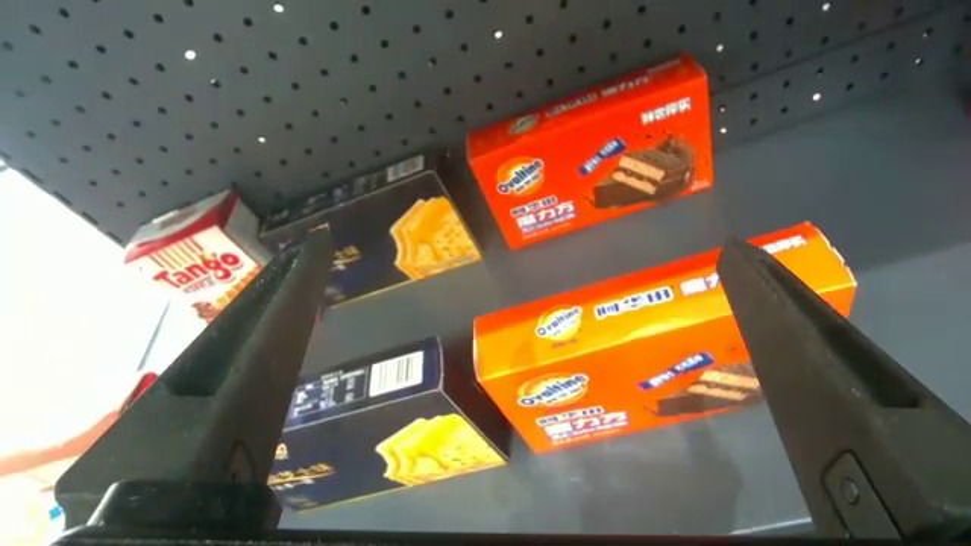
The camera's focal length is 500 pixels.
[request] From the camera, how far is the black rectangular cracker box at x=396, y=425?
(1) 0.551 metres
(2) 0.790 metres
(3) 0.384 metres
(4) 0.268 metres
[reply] 4
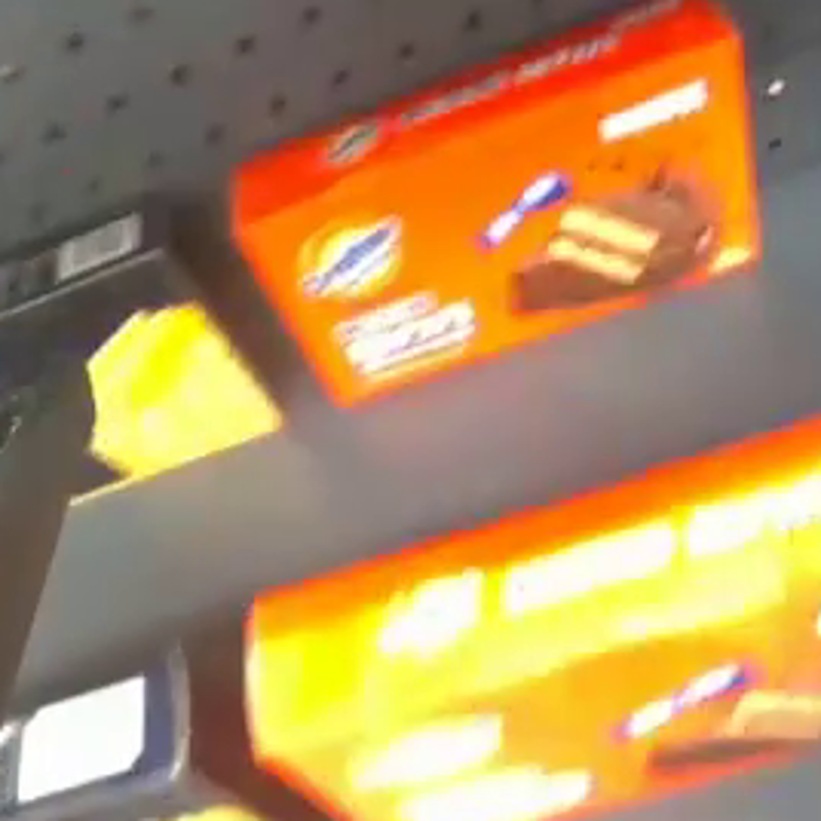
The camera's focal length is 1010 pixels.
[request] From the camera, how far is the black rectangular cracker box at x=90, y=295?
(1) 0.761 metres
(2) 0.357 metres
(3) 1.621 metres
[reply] 2
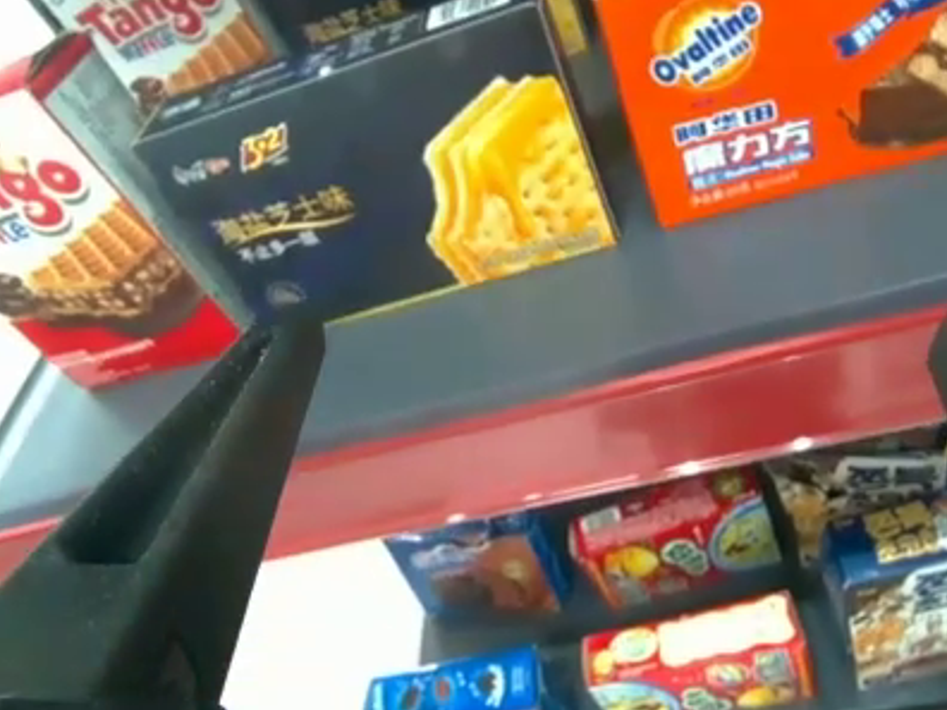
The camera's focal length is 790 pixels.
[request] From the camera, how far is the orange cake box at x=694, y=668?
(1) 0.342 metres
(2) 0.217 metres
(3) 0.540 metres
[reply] 3
